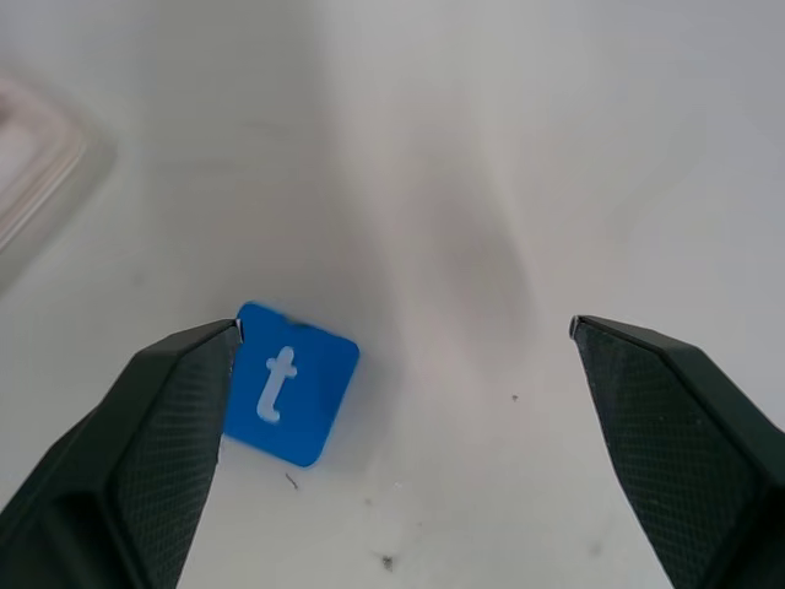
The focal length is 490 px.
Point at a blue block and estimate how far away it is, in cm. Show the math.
Pixel: (292, 371)
Opposite edges: (255, 447), (303, 325)
Size in pixels = √((303 - 255)² + (447 - 325)²) = 131 px
Real size ≈ 3.2 cm
Depth = focal length · real size / size in pixels = 490 · 3.2 / 131 = 12.0 cm
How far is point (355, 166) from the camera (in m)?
0.147
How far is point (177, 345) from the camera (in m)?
0.080
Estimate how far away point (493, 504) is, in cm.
13.3
